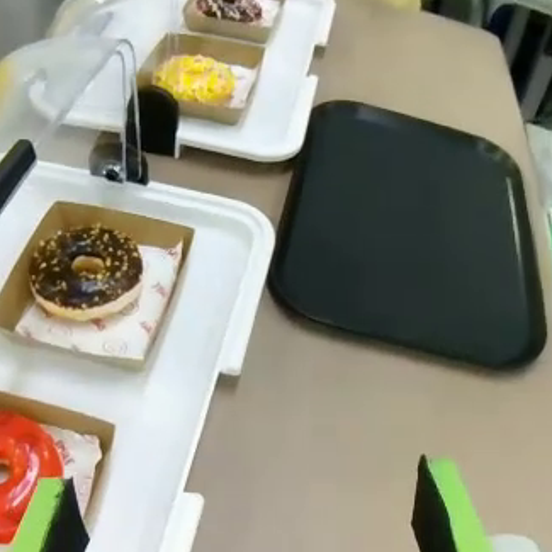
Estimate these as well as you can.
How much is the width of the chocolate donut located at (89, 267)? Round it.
Approximately 9 centimetres.
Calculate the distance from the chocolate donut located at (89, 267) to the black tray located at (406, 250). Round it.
I get 30 centimetres.
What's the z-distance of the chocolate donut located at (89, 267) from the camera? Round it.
Roughly 49 centimetres.
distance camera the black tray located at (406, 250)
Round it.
The depth is 58 centimetres.
